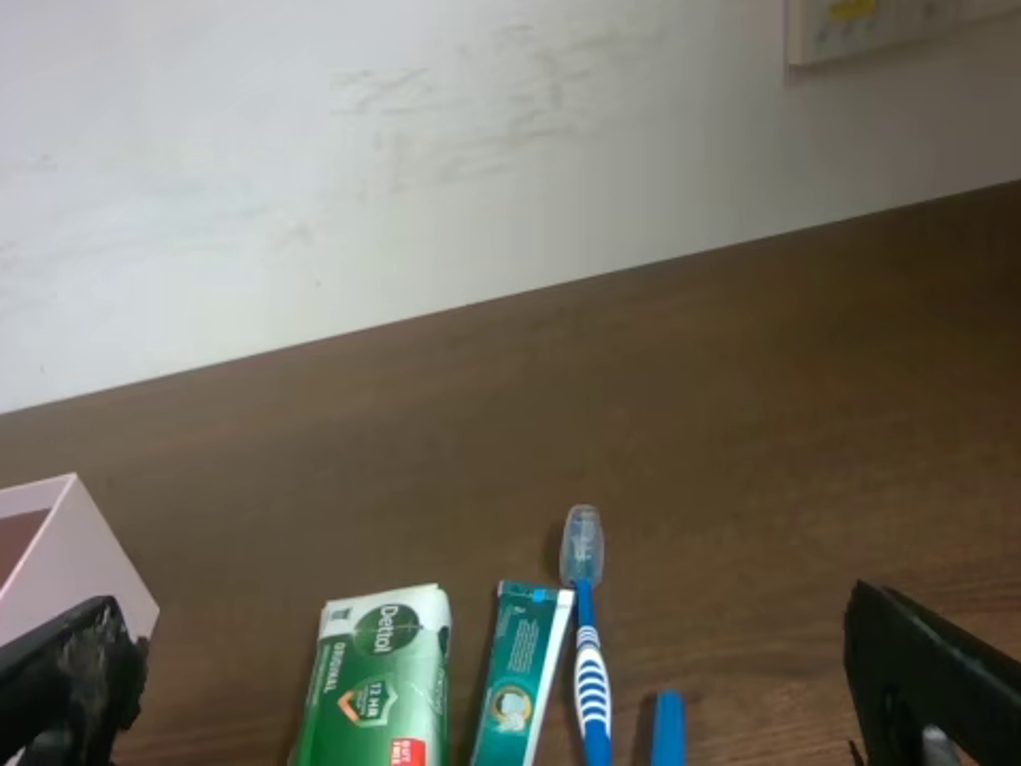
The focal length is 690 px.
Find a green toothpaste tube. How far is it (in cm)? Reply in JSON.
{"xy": [530, 620], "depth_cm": 29.1}
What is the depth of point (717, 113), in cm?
57.3
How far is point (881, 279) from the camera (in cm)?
51.4
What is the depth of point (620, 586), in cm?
31.3
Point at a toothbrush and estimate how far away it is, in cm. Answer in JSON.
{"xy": [581, 545], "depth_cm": 31.1}
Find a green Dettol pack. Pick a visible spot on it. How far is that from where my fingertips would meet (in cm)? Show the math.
Where the fingertips would meet: pixel (458, 634), depth ≈ 9.5 cm
Green Dettol pack: pixel (373, 724), depth ≈ 24.2 cm
Ahead = object depth - fingertip depth = 24.2 - 9.5 = 14.7 cm
Right of the fingertips ≈ -3.0 cm
Down from the fingertips ≈ 8.6 cm
Straight-line distance = √(ahead² + right² + down²) = √(14.7² + (-3.0)² + 8.6²) = 17.3 cm
